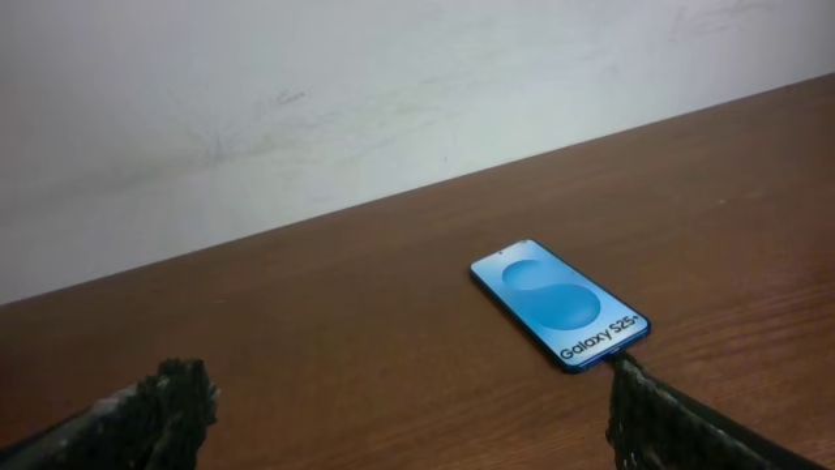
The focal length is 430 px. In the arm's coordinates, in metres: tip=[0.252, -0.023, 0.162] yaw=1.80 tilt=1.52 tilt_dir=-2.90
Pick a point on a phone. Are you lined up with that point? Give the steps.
Phone: at (583, 325)
Going straight down, the gripper lands: below the image
Offset right in the image: about 0.091 m
Offset up in the image: about 0.181 m
Image right, in the arm's axes = (cos(yaw), sin(yaw)) = (cos(1.80), sin(1.80)) = (-0.227, 0.974)
Image up, in the arm's axes = (-sin(yaw), cos(yaw)) = (-0.974, -0.227)
Move = offset right * image right + offset up * image up = 0.091 * (-0.227, 0.974) + 0.181 * (-0.974, -0.227) = (-0.197, 0.048) m
Goal = tip + move = (0.252, -0.023) + (-0.197, 0.048) = (0.055, 0.025) m
Distance to move = sqrt((-0.197)^2 + 0.048^2) = 0.203 m
Lined up (within 0.02 m)? 0.203 >= 0.02, so no
